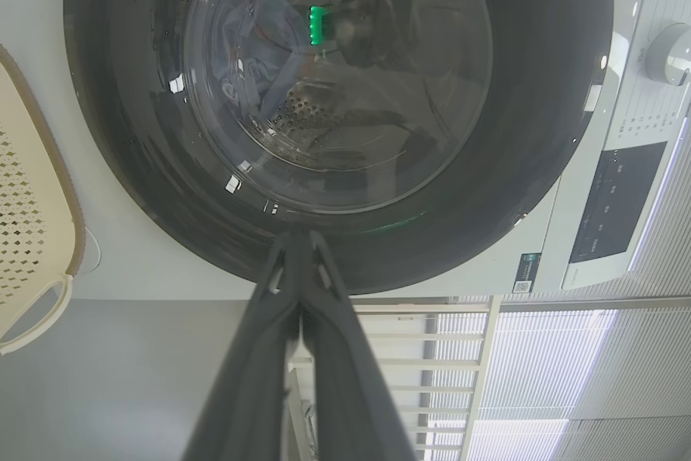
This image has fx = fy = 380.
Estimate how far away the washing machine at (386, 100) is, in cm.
40.5
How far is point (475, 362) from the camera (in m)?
0.810
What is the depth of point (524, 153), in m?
0.369
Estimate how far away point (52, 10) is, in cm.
36.7
